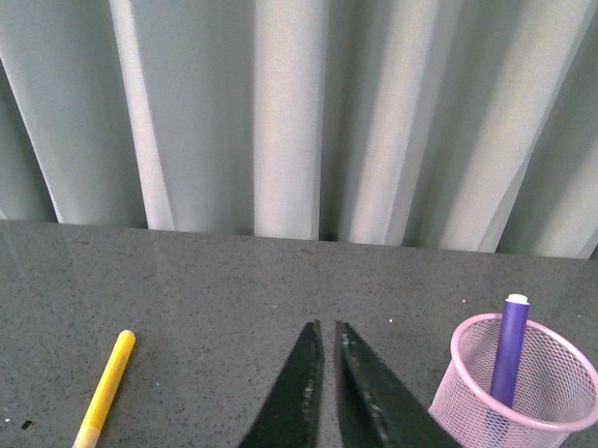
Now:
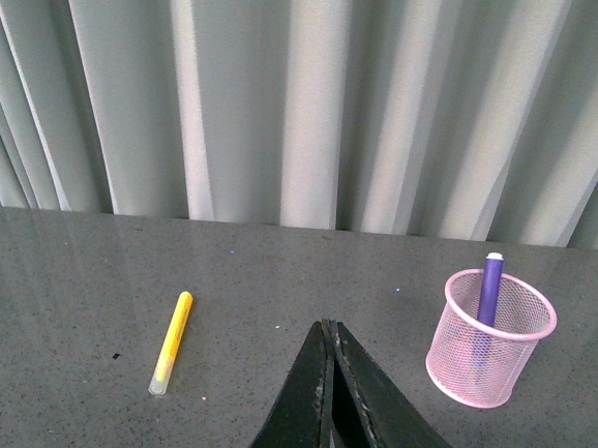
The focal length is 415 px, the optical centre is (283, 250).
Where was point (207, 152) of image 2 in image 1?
[160, 151]
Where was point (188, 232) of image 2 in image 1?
[143, 245]
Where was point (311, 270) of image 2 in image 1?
[287, 295]
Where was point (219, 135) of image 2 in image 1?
[174, 130]
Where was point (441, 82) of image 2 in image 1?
[445, 63]
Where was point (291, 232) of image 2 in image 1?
[265, 244]
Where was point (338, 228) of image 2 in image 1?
[322, 237]
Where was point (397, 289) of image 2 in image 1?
[390, 319]
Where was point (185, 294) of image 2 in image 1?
[126, 333]
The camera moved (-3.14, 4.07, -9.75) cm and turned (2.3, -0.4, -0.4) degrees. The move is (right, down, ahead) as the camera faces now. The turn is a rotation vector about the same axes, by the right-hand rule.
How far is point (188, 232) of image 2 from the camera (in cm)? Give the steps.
Same point in image 1: (143, 245)
Lens distortion: small
Corrected for the turn = (143, 245) rotated by (-2.3, 0.4, 0.4) degrees = (146, 261)
Parallax in x = 146 - 188 = -42 px
Pixels from centre = 146 - 283 = -137 px
Depth = (focal length * move right - pixels from centre * move ahead) / parallax = (415 * (-3.14) - (-137) * (-9.75)) / (-42) = (-1303.1 - 1335.75) / (-42) = -2638.85 / (-42) = 62.8 cm
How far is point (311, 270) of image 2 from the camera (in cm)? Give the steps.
Same point in image 1: (287, 295)
Lens distortion: small
Corrected for the turn = (287, 295) rotated by (-2.3, 0.4, 0.4) degrees = (290, 312)
Parallax in y = 312 - 270 = 42 px
Pixels from centre = 312 - 250 = 62 px
Depth = (focal length * move down - pixels from centre * move ahead) / parallax = (415 * 4.07 - 62 * (-9.75)) / 42 = (1689.05 - (-604.5)) / 42 = 2293.55 / 42 = 54.6 cm
